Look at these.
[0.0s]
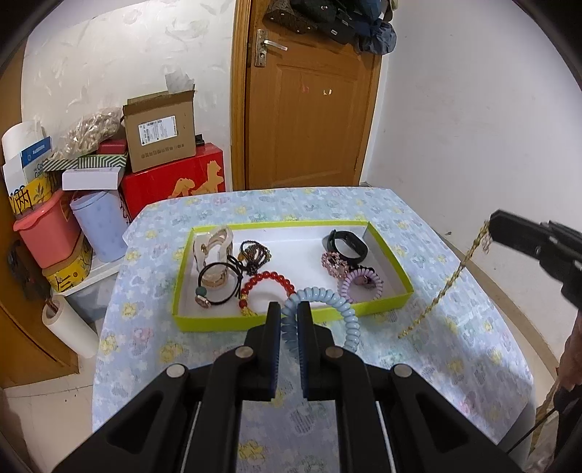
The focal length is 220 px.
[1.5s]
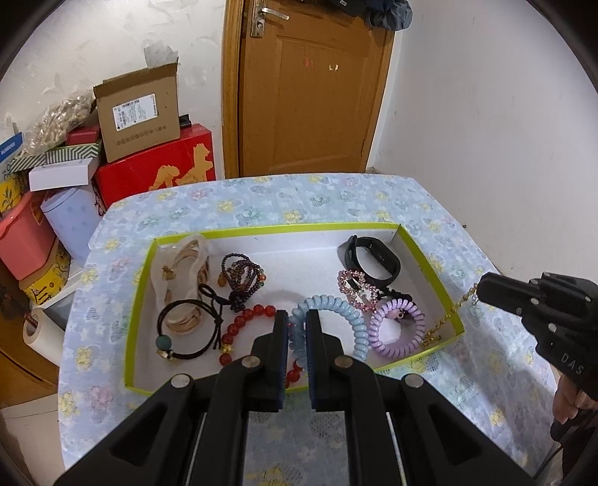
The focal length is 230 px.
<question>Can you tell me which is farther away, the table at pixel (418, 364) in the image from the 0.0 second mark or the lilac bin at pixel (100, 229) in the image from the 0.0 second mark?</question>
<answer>the lilac bin</answer>
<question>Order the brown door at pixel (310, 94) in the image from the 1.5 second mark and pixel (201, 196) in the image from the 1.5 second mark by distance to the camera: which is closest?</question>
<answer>pixel (201, 196) in the image from the 1.5 second mark</answer>
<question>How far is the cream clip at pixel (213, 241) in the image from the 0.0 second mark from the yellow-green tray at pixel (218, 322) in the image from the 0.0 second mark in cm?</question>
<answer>11 cm</answer>
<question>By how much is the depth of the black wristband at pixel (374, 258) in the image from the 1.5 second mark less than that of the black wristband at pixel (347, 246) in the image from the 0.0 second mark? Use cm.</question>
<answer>9 cm</answer>
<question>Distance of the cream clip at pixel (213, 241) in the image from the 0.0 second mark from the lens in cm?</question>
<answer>28 cm</answer>
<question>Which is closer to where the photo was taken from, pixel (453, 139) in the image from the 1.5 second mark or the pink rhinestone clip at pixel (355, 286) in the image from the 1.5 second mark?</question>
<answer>the pink rhinestone clip at pixel (355, 286) in the image from the 1.5 second mark</answer>
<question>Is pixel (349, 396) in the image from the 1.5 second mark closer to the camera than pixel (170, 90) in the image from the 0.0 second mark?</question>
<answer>yes</answer>
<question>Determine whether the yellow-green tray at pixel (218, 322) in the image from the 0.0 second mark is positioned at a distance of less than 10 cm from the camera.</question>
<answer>no</answer>
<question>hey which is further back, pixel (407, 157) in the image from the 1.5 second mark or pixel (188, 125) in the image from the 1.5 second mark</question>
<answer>pixel (407, 157) in the image from the 1.5 second mark</answer>
